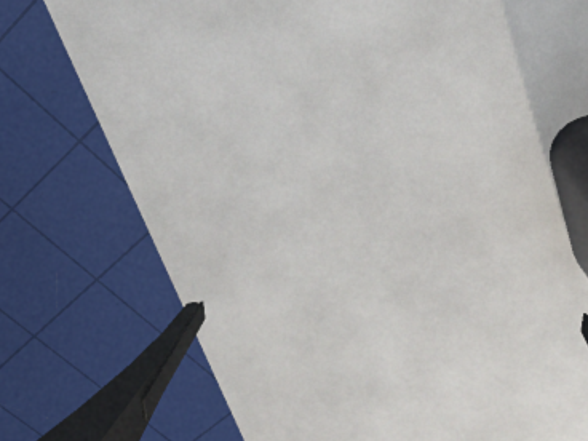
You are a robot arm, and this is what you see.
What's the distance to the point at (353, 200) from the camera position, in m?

0.276 m

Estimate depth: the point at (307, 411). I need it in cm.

33.8 cm

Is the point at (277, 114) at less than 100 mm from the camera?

No

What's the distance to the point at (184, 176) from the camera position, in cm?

28.4 cm

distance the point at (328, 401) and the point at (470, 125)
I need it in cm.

18.6 cm

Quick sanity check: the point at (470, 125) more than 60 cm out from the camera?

No

